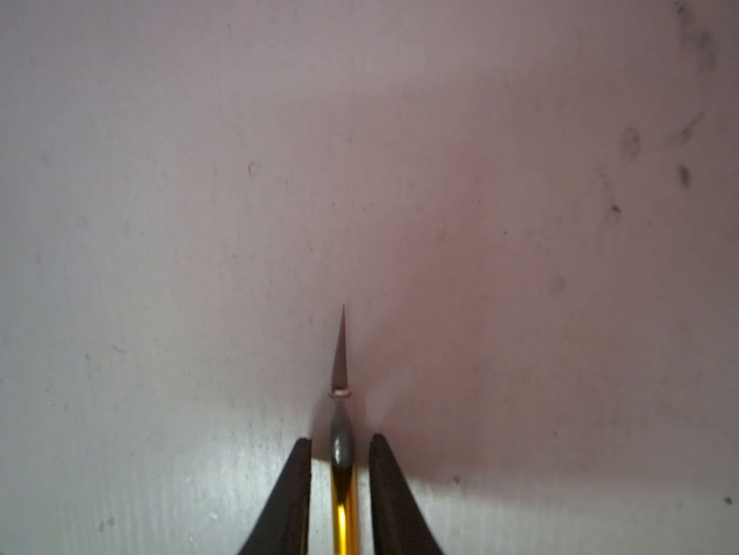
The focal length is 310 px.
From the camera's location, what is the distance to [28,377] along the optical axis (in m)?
0.10

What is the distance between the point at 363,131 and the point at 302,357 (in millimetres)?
67

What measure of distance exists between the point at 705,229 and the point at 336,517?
0.12 metres

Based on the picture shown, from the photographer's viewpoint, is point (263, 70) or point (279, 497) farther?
point (263, 70)

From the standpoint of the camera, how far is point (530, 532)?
0.10m

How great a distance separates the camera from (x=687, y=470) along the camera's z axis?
3.63 inches

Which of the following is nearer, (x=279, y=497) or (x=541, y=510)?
(x=279, y=497)

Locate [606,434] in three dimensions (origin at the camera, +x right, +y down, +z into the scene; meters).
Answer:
(0.066, 0.041, 0.093)

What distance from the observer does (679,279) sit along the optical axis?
0.290 feet

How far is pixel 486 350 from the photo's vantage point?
94mm

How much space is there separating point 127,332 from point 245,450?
5.5 cm

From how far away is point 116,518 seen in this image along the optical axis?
10.7cm

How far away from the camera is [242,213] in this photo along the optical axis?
9.4cm

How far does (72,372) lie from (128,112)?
0.09 meters

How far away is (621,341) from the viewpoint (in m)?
0.09

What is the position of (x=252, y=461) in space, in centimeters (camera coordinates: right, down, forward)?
(-4.0, 5.8, 10.2)

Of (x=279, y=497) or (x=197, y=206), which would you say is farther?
(x=197, y=206)
